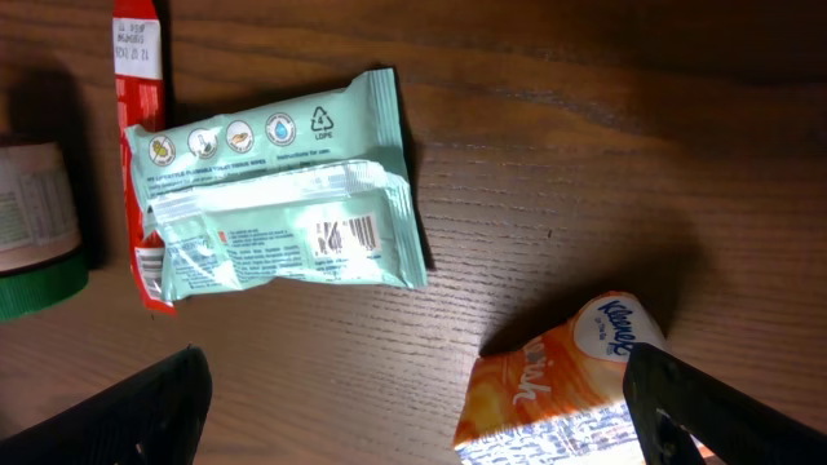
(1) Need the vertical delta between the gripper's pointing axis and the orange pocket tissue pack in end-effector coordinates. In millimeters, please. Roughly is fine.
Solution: Down: 31 mm
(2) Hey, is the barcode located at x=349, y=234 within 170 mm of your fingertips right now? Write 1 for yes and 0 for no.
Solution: 1
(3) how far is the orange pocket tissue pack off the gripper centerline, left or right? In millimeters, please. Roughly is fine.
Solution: Right: 40 mm
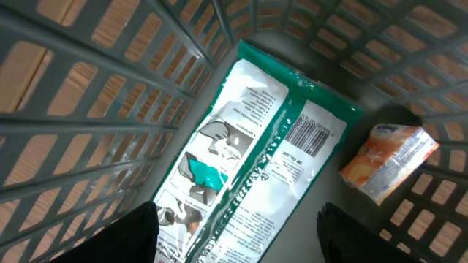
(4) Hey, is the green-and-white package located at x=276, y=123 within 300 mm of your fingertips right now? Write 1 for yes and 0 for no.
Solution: 1
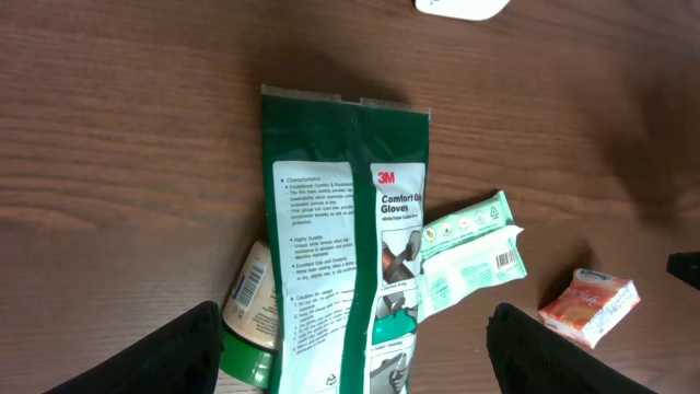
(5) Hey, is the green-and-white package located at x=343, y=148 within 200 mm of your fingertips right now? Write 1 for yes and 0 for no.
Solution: 1
